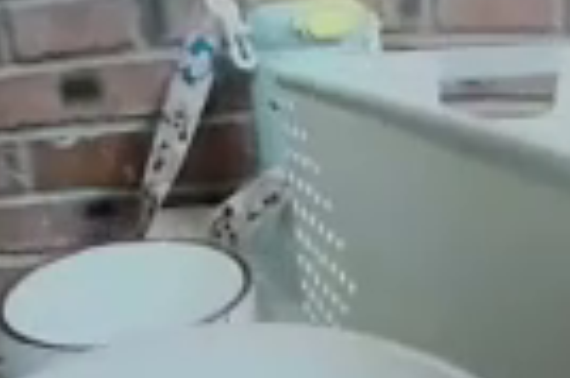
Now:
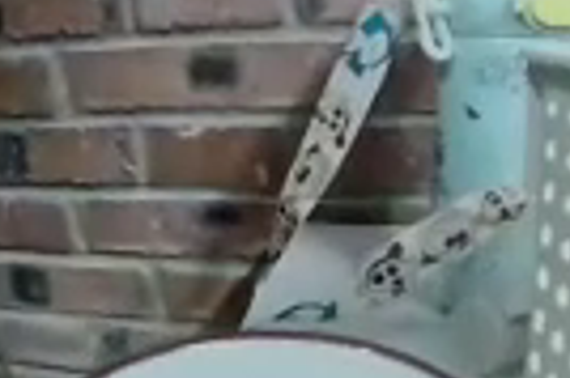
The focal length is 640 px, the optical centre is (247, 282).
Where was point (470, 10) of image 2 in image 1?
[264, 31]
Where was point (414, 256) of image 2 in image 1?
[243, 215]
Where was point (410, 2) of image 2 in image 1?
[222, 28]
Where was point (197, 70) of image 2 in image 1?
[68, 89]
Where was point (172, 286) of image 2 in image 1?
hidden
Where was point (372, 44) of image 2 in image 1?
[198, 61]
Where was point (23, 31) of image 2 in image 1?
out of view
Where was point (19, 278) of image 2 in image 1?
out of view
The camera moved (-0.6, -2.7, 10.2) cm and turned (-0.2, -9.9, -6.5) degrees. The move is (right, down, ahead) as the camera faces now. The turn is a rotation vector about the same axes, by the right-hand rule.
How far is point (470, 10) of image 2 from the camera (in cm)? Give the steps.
Same point in image 1: (264, 31)
Lens distortion: too large to triangulate
Estimated depth ≈ 26.7 cm
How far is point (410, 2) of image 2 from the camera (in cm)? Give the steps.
Same point in image 1: (222, 28)
Lens distortion: too large to triangulate
Estimated depth ≈ 27.9 cm
